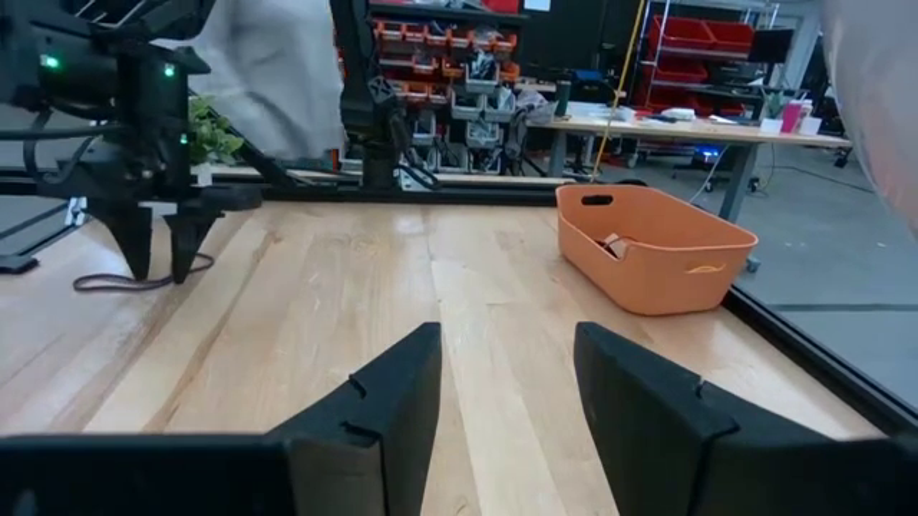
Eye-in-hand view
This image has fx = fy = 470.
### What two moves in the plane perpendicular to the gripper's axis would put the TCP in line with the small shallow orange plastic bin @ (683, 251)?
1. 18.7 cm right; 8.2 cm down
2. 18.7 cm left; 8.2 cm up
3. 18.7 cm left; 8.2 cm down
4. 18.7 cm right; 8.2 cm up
1

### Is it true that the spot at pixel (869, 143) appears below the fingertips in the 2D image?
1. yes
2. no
2

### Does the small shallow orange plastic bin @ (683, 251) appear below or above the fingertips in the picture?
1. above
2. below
1

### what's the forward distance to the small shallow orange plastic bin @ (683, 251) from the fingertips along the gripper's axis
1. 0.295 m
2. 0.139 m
1

